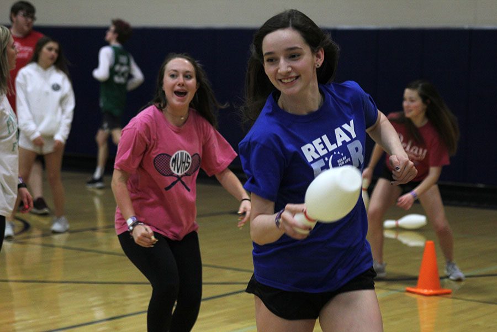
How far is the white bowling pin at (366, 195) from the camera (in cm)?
1046.6
